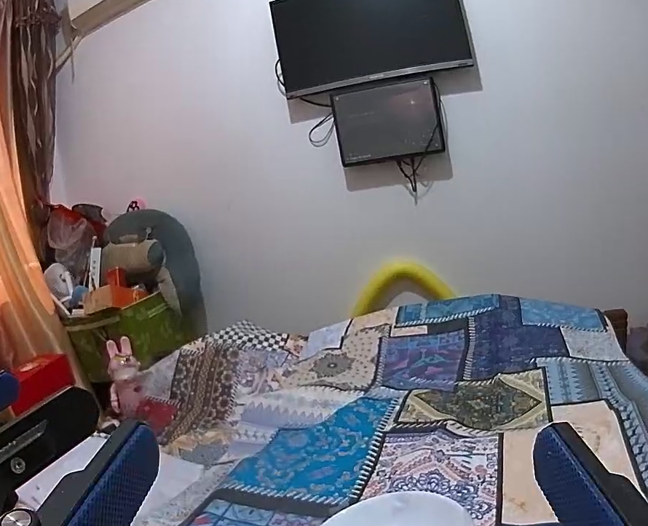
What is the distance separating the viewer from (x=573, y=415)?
1.887ft

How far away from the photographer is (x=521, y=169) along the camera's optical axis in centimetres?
156.9

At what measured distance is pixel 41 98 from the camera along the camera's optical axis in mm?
1899

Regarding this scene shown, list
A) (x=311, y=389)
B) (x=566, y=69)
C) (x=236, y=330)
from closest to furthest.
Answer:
1. (x=311, y=389)
2. (x=236, y=330)
3. (x=566, y=69)

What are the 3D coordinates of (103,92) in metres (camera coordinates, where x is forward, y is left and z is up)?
(1.973, 1.118, 0.885)

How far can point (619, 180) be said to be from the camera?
1.462 m

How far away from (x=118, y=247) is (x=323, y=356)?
1.303 meters

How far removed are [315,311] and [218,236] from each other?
1.793 ft

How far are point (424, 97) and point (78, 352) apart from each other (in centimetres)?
173.9

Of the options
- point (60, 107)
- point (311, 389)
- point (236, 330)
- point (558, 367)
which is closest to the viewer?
point (558, 367)

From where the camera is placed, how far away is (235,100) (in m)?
1.808

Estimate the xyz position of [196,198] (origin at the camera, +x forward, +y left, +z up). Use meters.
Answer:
(1.954, 0.569, 0.296)

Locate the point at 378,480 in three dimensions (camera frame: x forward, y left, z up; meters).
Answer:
(0.506, -0.066, -0.267)

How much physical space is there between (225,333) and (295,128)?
3.036 feet

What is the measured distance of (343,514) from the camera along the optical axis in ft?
1.124

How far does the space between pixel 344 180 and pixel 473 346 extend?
1.039 meters

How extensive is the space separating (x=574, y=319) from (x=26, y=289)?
196.4 centimetres

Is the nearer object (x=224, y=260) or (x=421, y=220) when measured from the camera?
(x=421, y=220)

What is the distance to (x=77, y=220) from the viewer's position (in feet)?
6.333

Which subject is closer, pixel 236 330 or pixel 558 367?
pixel 558 367

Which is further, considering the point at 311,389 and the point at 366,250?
the point at 366,250

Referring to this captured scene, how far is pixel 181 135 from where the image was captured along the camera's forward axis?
6.265ft

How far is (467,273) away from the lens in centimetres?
171.8
